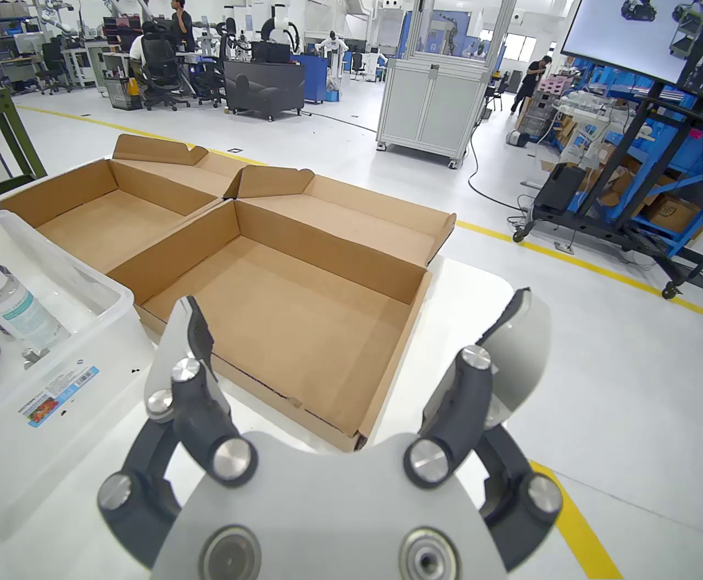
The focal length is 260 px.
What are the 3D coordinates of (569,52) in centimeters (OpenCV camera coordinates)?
(112.1, -111.3, 113.1)

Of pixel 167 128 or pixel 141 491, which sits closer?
pixel 141 491

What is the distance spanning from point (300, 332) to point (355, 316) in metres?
0.077

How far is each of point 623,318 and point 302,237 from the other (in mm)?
1707

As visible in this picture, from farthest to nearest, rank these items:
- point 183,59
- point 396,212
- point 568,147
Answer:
1. point 183,59
2. point 568,147
3. point 396,212

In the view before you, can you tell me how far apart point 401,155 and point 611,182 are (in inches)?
64.59

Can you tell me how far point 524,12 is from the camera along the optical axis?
3.471m

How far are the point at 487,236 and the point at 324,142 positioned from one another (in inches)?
72.64

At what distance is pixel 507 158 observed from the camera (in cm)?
274.9

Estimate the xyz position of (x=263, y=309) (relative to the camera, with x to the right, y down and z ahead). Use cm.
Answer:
(-10.5, 4.1, 34.8)

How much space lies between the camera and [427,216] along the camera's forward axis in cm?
52.1

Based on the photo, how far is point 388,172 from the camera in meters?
2.183

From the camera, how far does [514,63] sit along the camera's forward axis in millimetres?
4048

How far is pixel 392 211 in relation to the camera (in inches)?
21.15

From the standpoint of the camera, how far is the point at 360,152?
2.474 meters

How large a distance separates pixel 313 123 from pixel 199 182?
3095 mm

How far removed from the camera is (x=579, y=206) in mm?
1559

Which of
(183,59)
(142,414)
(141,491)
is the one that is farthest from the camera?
(183,59)

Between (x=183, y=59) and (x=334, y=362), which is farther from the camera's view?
(x=183, y=59)

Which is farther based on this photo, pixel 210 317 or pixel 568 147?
pixel 568 147

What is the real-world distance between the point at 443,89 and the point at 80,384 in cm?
259.3

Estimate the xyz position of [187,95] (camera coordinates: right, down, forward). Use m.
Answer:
(-2.250, -2.670, 3.649)

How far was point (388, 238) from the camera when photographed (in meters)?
0.429
